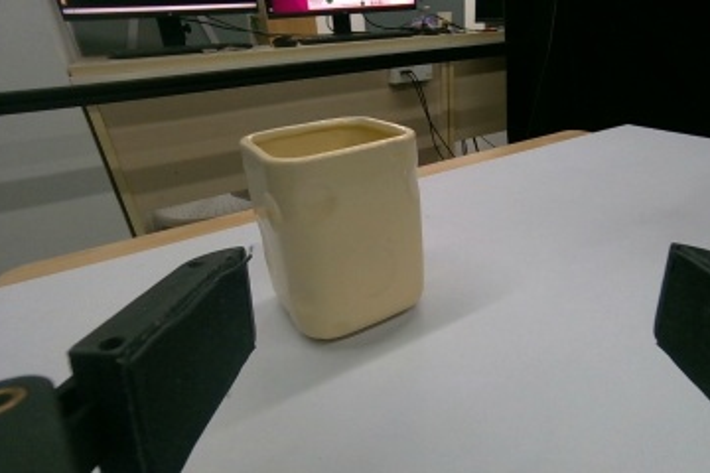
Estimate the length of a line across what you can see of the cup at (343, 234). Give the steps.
True size ≈ 13.1 cm
Opposite edges: (324, 121), (359, 329)
Apparent size = √((359 − 324)² + (329 − 121)²) = 211 px
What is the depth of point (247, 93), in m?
1.358
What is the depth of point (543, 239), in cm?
34.4
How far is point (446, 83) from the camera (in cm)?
173.3
